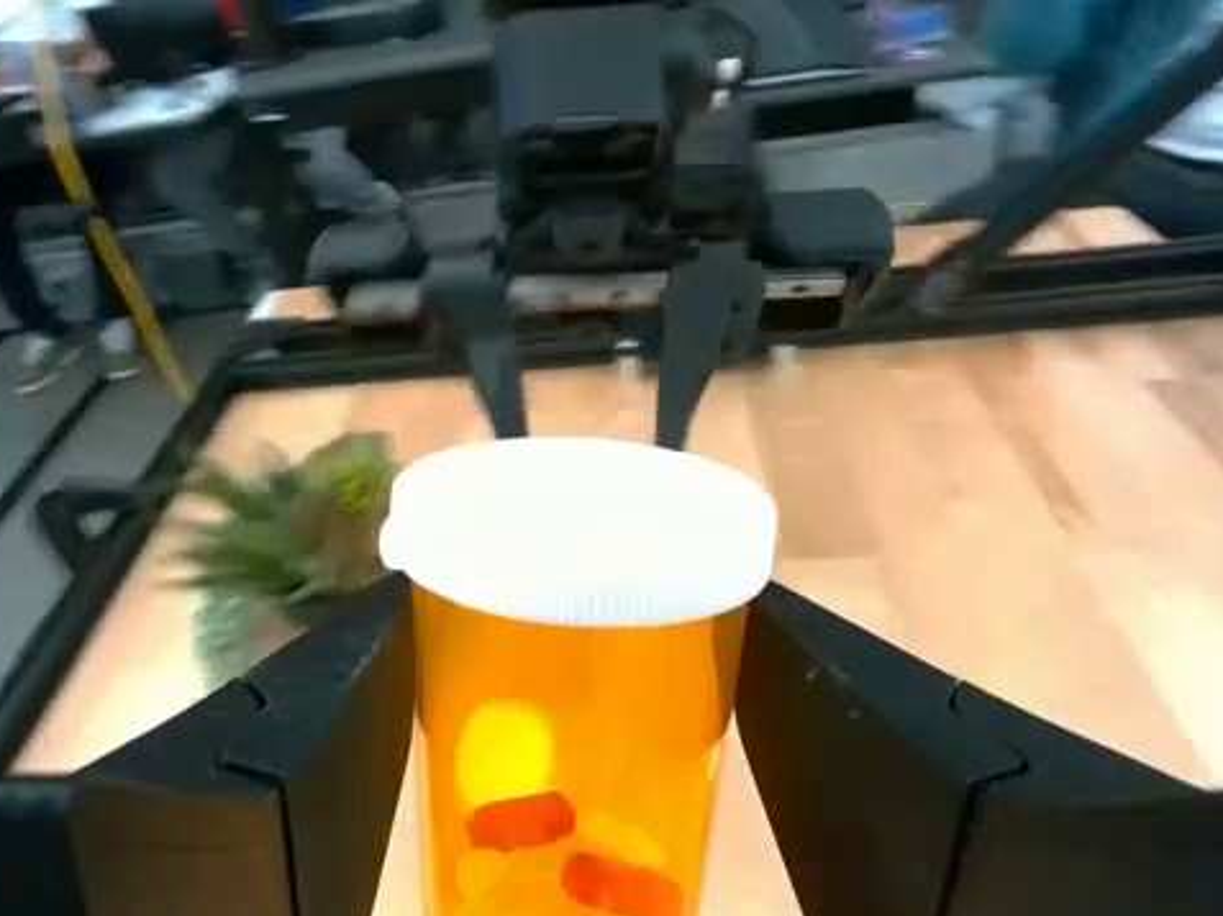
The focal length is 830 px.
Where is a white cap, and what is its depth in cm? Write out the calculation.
Location: (578, 524)
Edges: (390, 514), (773, 549)
Size in the image = sqrt((773 - 390)**2 + (549 - 514)**2) = 385 px
Real size ~ 4.4 cm
Distance from the camera = focal length * real size / size in the image = 830 * 4.4 / 385 = 9.5 cm
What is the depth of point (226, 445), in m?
0.60
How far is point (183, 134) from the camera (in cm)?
160.8
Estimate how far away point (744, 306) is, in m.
0.26
